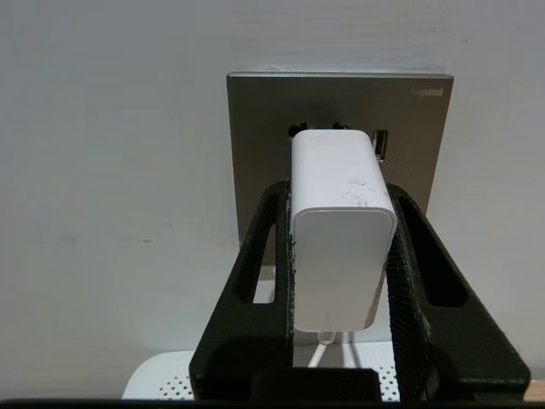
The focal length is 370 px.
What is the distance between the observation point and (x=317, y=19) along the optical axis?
0.456 ft

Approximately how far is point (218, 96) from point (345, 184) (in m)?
0.073

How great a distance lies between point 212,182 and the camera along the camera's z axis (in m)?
0.172

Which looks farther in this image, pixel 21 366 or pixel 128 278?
pixel 21 366

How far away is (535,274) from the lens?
0.194m

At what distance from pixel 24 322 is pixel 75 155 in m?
0.112

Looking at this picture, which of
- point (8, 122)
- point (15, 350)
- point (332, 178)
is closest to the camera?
point (332, 178)

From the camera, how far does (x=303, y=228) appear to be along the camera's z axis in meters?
0.105

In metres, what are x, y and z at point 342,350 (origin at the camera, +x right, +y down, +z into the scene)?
(0.043, 0.090, 0.221)

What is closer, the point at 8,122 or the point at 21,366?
the point at 8,122

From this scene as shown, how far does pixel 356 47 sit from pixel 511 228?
0.405 ft

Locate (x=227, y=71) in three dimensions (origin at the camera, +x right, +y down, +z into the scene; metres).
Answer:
(-0.018, -0.053, 0.149)

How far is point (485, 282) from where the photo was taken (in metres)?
0.196

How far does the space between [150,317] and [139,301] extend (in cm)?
1.2

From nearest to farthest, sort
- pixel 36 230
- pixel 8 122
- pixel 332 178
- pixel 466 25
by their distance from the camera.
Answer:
pixel 332 178
pixel 466 25
pixel 8 122
pixel 36 230

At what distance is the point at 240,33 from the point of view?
0.143m

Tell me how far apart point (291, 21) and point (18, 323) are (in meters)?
0.216

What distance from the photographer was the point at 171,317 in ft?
0.696

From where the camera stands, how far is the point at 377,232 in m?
0.105

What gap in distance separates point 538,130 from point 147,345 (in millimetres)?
237

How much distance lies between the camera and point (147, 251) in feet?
0.627

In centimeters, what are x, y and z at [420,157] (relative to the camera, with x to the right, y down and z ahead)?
(6.5, -2.1, 15.7)

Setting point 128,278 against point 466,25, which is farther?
point 128,278
